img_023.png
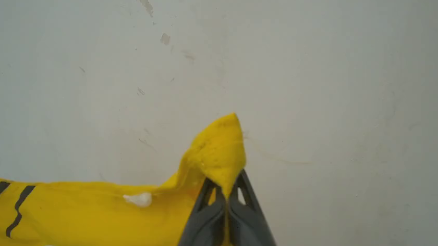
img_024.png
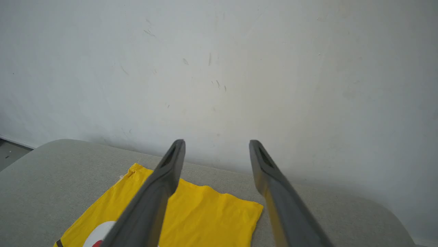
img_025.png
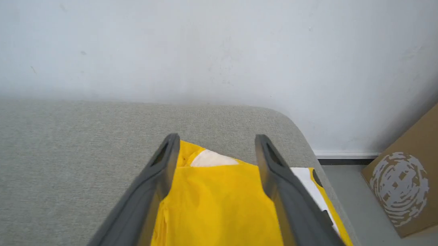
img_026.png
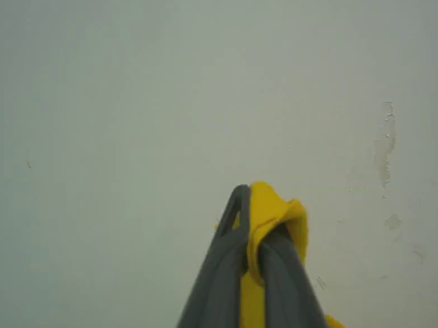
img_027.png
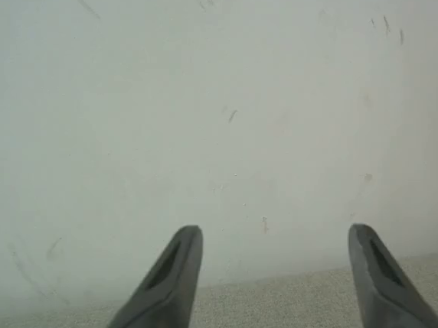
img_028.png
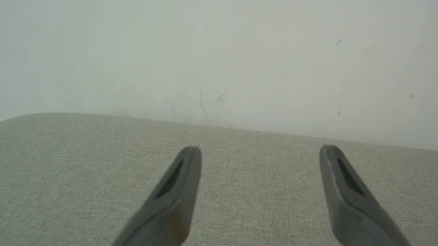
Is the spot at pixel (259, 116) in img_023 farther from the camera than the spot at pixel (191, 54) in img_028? No.
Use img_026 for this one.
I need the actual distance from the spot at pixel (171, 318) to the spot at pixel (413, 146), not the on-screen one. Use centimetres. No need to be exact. 31 centimetres.
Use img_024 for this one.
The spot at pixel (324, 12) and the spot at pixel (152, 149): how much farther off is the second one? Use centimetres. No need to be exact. 39 centimetres.
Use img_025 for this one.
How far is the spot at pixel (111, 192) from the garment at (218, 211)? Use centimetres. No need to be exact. 13 centimetres.
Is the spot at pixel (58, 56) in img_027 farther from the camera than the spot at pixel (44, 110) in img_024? No.
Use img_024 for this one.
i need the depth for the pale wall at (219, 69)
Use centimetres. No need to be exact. 39 centimetres.
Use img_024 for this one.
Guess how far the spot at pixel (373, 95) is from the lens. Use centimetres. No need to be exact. 32 centimetres.
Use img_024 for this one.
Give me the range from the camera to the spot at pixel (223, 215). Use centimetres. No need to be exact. 34 centimetres.
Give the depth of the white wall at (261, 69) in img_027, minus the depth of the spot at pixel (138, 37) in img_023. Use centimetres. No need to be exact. -7 centimetres.
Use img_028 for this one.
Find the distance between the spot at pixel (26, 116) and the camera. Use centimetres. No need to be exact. 55 centimetres.
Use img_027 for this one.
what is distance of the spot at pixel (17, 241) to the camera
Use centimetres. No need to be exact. 43 centimetres.
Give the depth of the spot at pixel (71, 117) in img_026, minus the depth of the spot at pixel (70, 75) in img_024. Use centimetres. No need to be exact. -27 centimetres.
